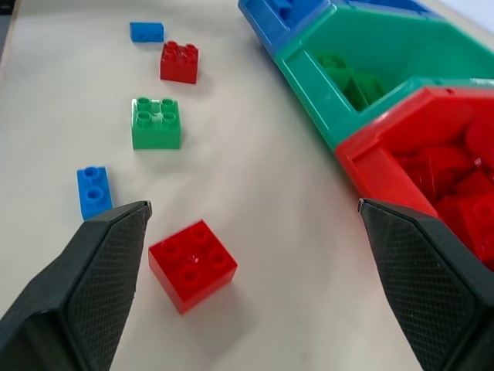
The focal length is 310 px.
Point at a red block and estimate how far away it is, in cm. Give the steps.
Location: (179, 65)
Endpoints: (160, 59), (197, 64)
Size in pixels = √((197 − 160)² + (64 − 59)²) = 37 px
Actual size ≈ 3.1 cm
Depth = focal length × actual size / size in pixels = 310 × 3.1 / 37 = 26.0 cm
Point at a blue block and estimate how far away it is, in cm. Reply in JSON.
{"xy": [95, 196], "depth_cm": 16.8}
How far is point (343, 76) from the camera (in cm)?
27.0
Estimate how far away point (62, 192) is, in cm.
18.1
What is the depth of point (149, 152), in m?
0.22
